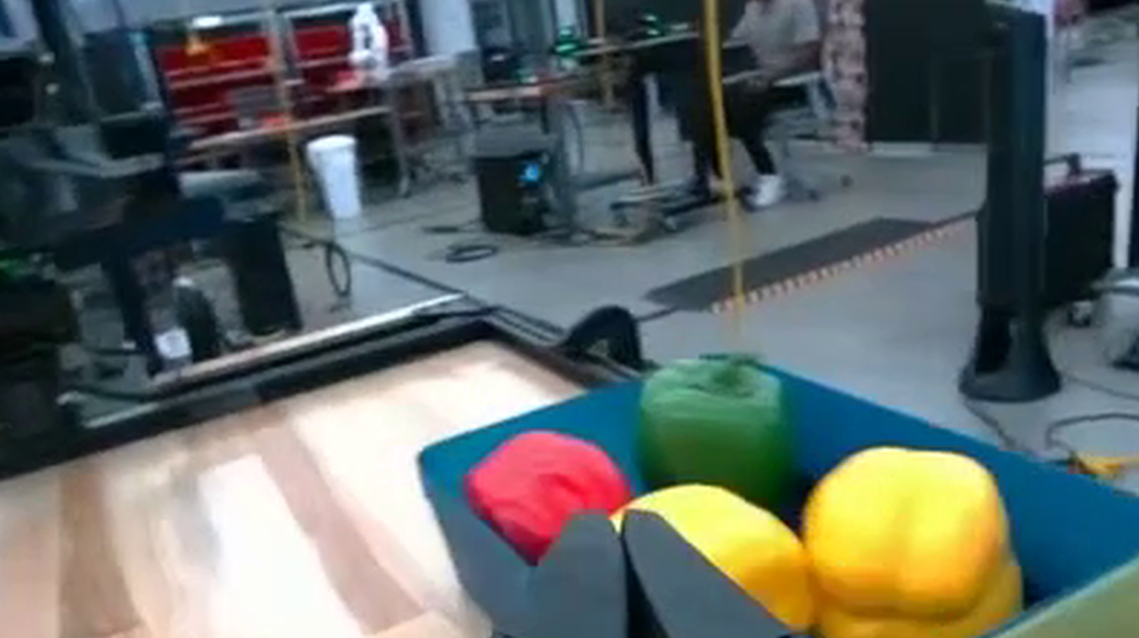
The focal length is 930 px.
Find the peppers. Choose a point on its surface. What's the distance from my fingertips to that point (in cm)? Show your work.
Where the fingertips would meet: pixel (620, 563), depth ≈ 10.9 cm
Peppers: pixel (775, 524), depth ≈ 33.0 cm
Forward = object depth - fingertip depth = 33.0 - 10.9 = 22.1 cm
Right of the fingertips ≈ 7.6 cm
Down from the fingertips ≈ 2.4 cm
Distance = √(forward² + right² + down²) = √(22.1² + 7.6² + 2.4²) = 23.5 cm
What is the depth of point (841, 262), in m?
3.780
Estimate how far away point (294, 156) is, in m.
4.402
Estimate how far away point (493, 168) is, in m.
4.534
